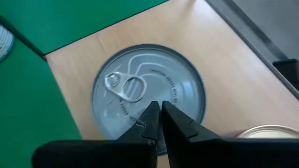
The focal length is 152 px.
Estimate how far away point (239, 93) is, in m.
0.15
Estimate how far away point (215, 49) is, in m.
0.16
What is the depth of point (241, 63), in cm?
15.9
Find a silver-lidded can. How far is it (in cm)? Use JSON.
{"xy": [149, 95], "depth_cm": 11.7}
